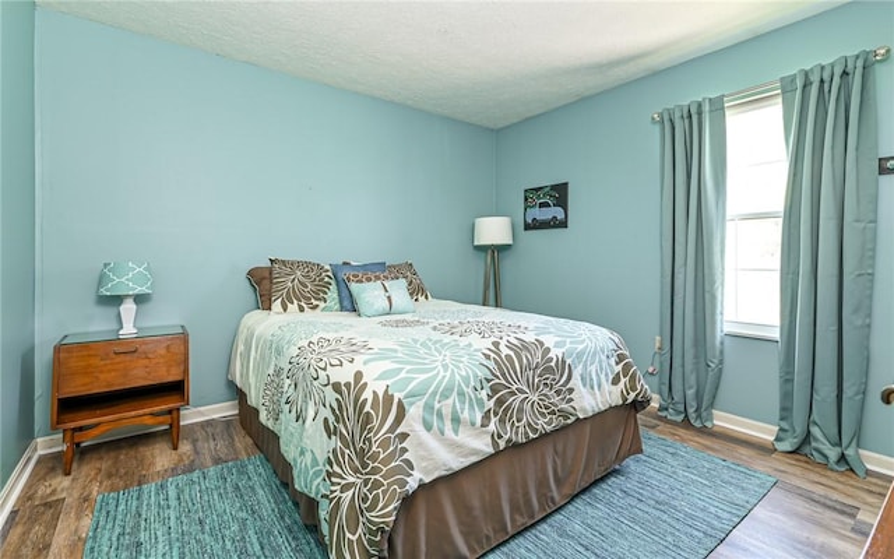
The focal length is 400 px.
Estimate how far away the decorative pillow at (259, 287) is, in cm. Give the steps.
Endpoints: (259, 266), (261, 309)
Physical span: about 30.8 cm
Apparent span = sqrt((261 - 259)^2 + (309 - 266)^2) = 43 px
Distance = focal length * physical span / apparent span = 400 * 30.8 / 43 = 286.5 cm
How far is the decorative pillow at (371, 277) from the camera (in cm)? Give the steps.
Endpoints: (345, 278), (402, 275)
Physical span: about 40.4 cm
Apparent span = sqrt((402 - 345)^2 + (278 - 275)^2) = 57 px
Distance = focal length * physical span / apparent span = 400 * 40.4 / 57 = 283.5 cm
